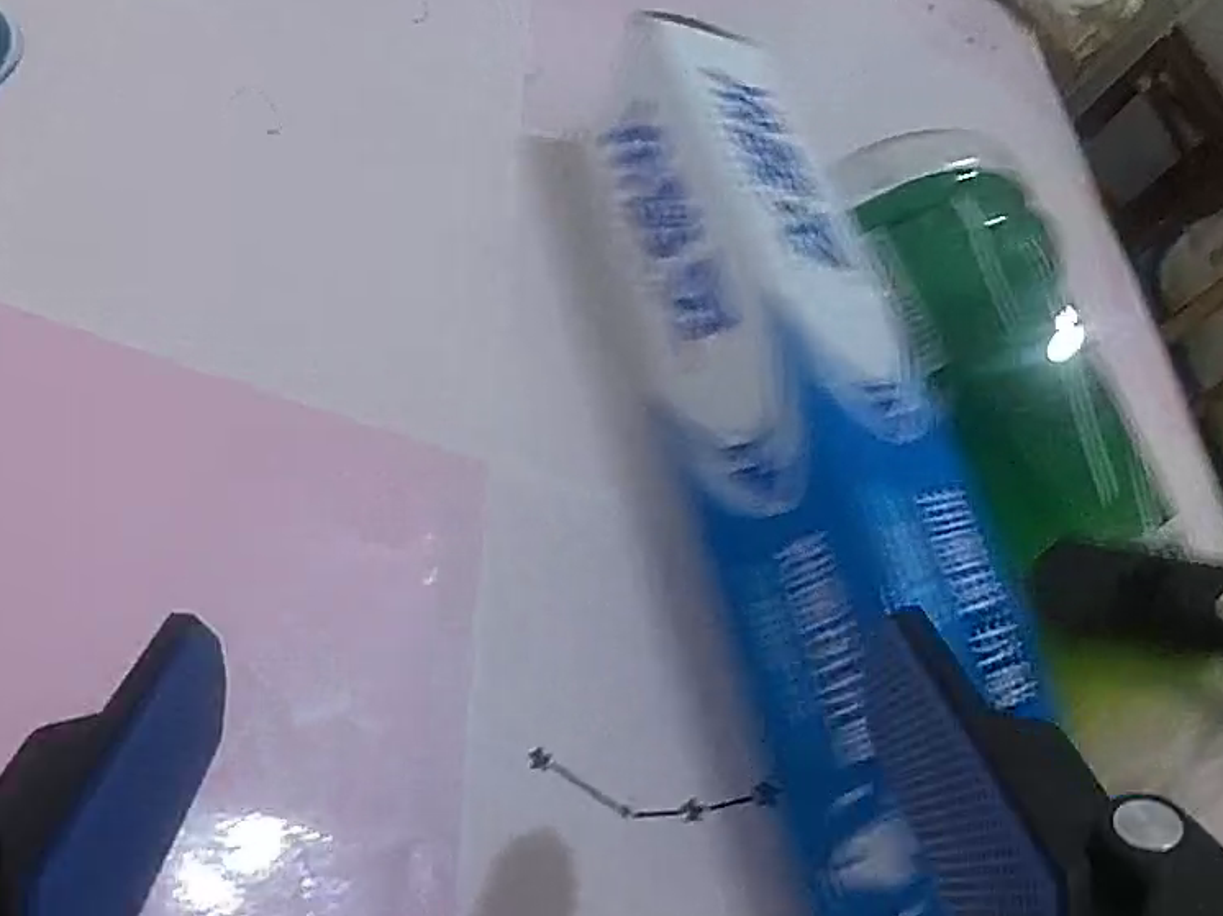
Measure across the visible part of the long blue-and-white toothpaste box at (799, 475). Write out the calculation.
Real size: about 5.1 cm
Endpoints: (691, 510), (946, 430)
Size in the image = sqrt((946 - 691)^2 + (510 - 430)^2) = 267 px
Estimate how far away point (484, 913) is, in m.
0.14
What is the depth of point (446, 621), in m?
0.17
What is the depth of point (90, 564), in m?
0.14
